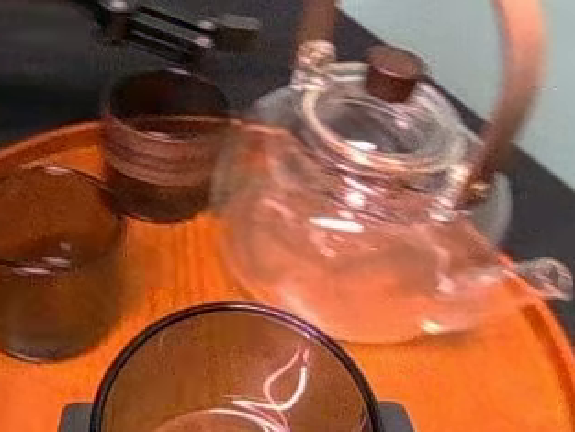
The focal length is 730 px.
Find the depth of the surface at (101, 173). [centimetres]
~41.7 centimetres
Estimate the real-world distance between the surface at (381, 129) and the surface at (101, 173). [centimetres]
~17.5 centimetres
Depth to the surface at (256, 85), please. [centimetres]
~53.1 centimetres
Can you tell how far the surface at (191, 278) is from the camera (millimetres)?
~367 millimetres
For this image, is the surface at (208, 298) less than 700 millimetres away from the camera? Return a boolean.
true
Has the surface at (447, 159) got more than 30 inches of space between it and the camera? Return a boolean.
false
